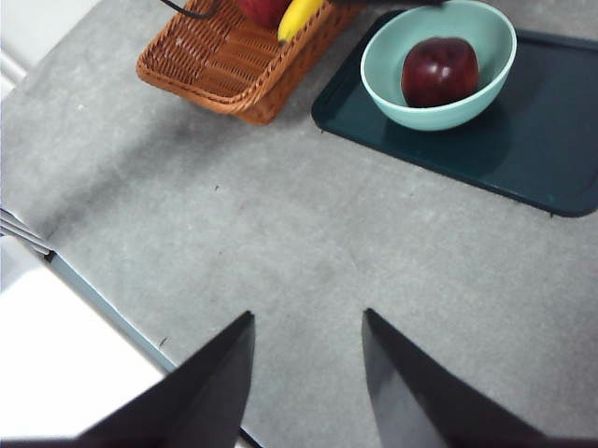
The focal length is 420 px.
To center the gripper's aim on the plum @ (x=439, y=73), which vertical direction in the camera picture?

up

In this picture, the plum @ (x=439, y=73) is left of the gripper or right?

right

What distance along the pointing axis separates the jaws from the plum @ (x=439, y=73)? Report lengths in centimetres.

approximately 24.5cm

